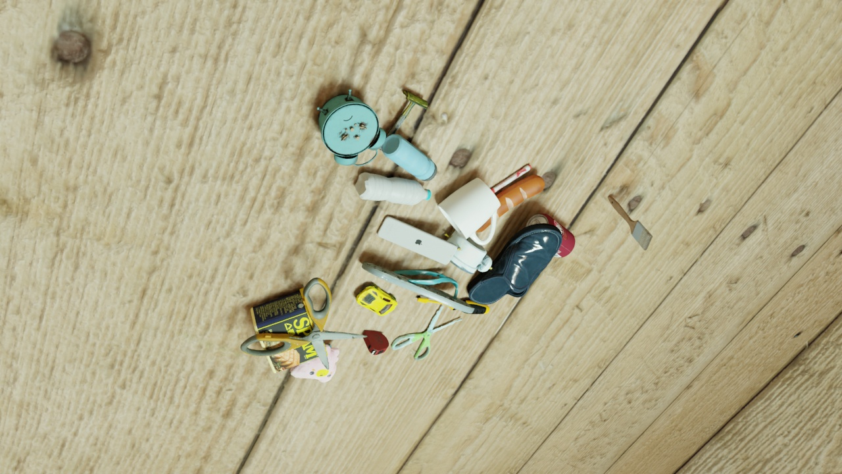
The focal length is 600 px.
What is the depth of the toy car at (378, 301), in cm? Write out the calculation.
Opposite edges: (361, 289), (393, 310)
Physical span parallel to the image plane ≈ 7.6 cm
Span in pixels = sqrt((393 - 361)^2 + (310 - 289)^2) = 38 px
Distance from the camera = focal length * physical span / span in pixels = 600 * 7.6 / 38 = 120.0 cm
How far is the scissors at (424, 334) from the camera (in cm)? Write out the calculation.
Opposite edges: (391, 346), (443, 306)
Physical span parallel to the image plane ≈ 14.6 cm
Span in pixels = sqrt((443 - 391)^2 + (346 - 306)^2) = 66 px
Distance from the camera = focal length * physical span / span in pixels = 600 * 14.6 / 66 = 132.7 cm
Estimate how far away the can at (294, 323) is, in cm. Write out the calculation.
Opposite edges: (252, 318), (328, 287)
Physical span parallel to the image plane ≈ 15.1 cm
Span in pixels = sqrt((328 - 252)^2 + (318 - 287)^2) = 82 px
Distance from the camera = focal length * physical span / span in pixels = 600 * 15.1 / 82 = 110.5 cm
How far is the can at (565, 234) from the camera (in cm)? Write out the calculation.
Opposite edges: (534, 214), (569, 253)
Physical span parallel to the image plane ≈ 10.9 cm
Span in pixels = sqrt((569 - 534)^2 + (253 - 214)^2) = 52 px
Distance from the camera = focal length * physical span / span in pixels = 600 * 10.9 / 52 = 125.8 cm
